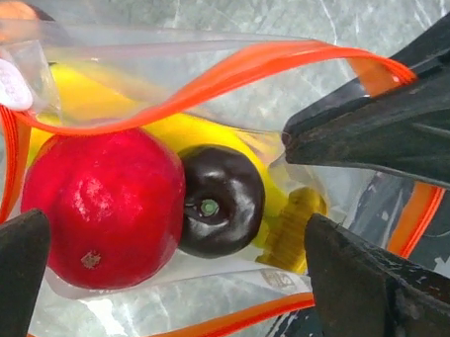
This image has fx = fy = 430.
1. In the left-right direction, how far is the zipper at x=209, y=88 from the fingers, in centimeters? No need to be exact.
1 cm right
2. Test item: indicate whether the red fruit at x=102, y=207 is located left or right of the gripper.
left
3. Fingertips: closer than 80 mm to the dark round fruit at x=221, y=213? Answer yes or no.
yes
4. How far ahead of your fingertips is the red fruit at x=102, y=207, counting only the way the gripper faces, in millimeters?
6 mm
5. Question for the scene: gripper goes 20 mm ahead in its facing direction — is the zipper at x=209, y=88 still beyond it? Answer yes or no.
no
